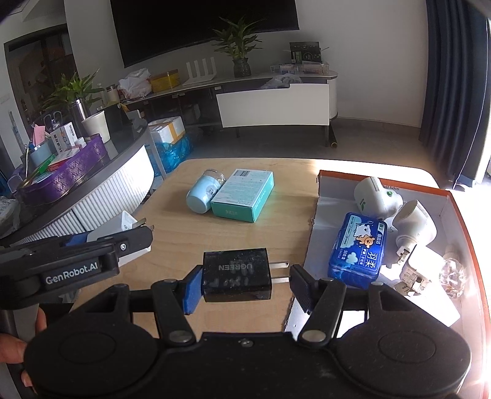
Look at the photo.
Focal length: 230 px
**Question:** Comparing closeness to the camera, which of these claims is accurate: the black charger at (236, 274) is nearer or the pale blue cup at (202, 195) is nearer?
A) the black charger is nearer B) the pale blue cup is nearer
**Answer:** A) the black charger is nearer

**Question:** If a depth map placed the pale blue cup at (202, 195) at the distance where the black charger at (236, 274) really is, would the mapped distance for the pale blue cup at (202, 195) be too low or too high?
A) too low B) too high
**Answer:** A) too low

